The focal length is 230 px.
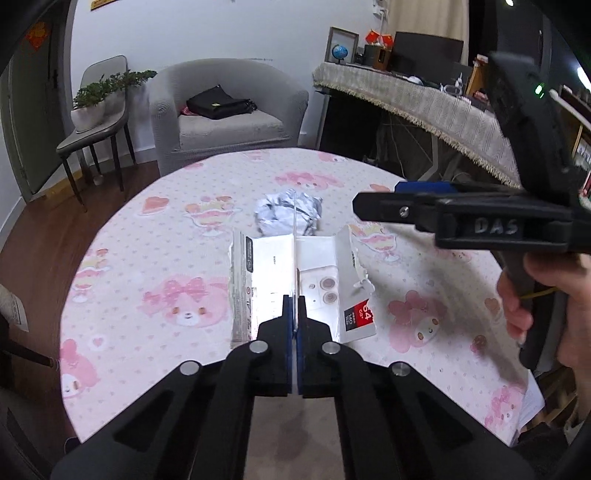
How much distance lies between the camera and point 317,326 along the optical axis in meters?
0.093

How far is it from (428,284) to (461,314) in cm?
4.7

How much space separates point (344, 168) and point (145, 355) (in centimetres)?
32.6

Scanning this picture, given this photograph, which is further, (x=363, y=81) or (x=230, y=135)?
(x=363, y=81)

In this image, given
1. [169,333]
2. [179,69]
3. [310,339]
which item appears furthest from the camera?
[179,69]

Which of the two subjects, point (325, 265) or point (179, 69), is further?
point (179, 69)

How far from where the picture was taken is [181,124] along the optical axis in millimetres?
821

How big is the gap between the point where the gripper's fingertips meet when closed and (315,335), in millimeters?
43

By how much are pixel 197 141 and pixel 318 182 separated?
29.86 inches

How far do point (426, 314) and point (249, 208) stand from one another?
0.638ft

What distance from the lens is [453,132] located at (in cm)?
60.4

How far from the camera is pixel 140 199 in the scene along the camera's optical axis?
212 millimetres

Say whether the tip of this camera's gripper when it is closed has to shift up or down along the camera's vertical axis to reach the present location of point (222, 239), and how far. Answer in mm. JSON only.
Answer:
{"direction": "up", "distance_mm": 40}

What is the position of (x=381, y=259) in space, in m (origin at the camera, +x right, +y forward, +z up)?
(0.081, 0.200, -0.013)

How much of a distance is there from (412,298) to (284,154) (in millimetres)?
262

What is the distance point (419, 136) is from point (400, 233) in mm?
1334

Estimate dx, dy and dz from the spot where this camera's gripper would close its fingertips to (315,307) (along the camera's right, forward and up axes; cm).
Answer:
(1.4, 0.6, -0.3)

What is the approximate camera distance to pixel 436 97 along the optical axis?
61.0 centimetres

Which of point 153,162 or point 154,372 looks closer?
point 154,372

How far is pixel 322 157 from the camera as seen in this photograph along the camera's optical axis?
33.5cm

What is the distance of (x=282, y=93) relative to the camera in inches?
35.07

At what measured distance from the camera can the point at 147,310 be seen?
5.25 inches

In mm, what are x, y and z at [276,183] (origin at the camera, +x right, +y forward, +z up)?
(-21, 263, 73)

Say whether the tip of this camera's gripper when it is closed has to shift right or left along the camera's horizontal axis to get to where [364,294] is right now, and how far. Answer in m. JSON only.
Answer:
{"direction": "right", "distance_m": 0.040}

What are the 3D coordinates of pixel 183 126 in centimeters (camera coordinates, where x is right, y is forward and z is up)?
(-48.7, 81.4, 52.4)

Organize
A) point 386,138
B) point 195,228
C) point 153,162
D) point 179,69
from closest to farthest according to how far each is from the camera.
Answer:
1. point 195,228
2. point 179,69
3. point 153,162
4. point 386,138

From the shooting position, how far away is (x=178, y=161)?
2.681 feet
